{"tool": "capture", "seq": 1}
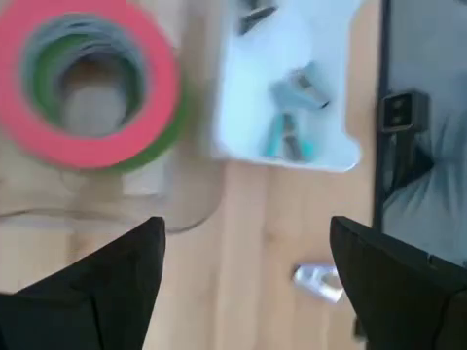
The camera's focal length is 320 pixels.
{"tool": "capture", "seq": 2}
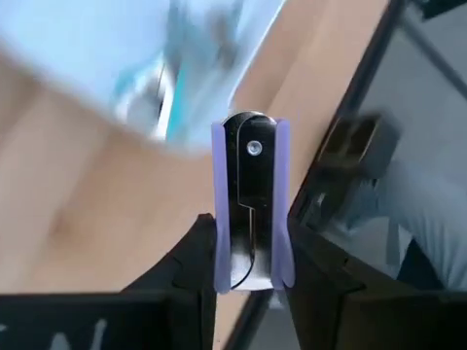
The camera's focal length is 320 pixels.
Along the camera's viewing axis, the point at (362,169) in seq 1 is 38.2 cm out.
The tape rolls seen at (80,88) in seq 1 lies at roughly 25.9 cm from the camera.
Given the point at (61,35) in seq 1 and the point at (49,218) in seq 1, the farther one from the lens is the point at (49,218) in seq 1.
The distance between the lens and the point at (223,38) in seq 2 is 20.9 cm.
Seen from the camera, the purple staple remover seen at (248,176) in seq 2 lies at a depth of 8.9 cm.
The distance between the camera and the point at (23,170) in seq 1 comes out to 24.0 cm.
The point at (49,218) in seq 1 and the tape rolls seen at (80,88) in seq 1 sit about 11.0 cm from each other.
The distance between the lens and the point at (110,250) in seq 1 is 7.6 cm.
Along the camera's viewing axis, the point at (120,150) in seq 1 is 20.6 cm out.
